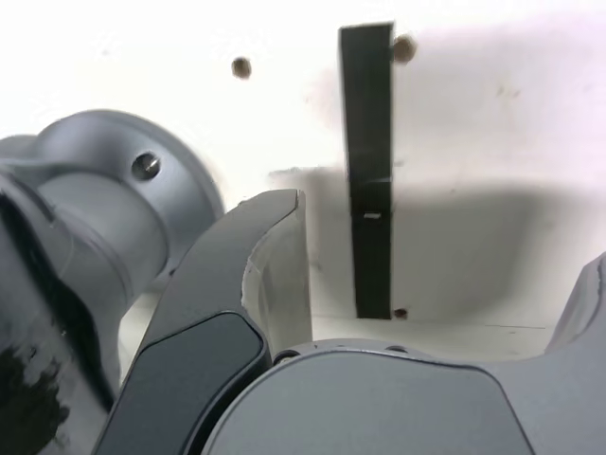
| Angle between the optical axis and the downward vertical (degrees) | 34 |
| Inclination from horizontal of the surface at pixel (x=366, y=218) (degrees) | 0 |
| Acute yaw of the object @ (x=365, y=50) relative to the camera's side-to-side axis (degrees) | 83 |
